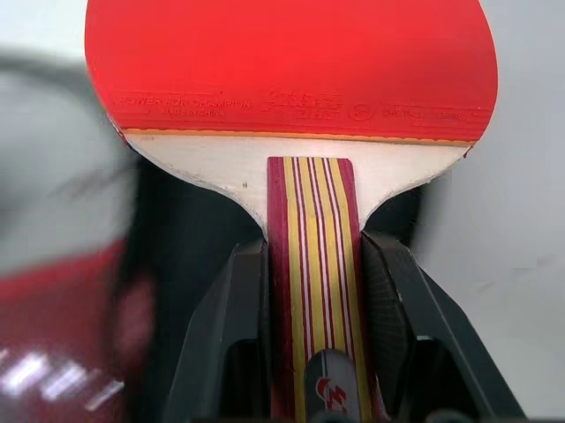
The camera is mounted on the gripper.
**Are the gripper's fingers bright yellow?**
No, the gripper's fingers are black.

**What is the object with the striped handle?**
It is a table tennis paddle.

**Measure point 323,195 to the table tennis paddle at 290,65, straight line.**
1.7 inches

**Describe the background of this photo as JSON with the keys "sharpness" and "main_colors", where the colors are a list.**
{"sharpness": "blurry", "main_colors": ["white", "grey", "black", "red"]}

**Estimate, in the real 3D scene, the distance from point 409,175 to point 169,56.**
3.2 inches

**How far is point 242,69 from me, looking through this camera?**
4.1 inches

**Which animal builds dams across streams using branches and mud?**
The beaver

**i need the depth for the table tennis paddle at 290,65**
4.2 inches

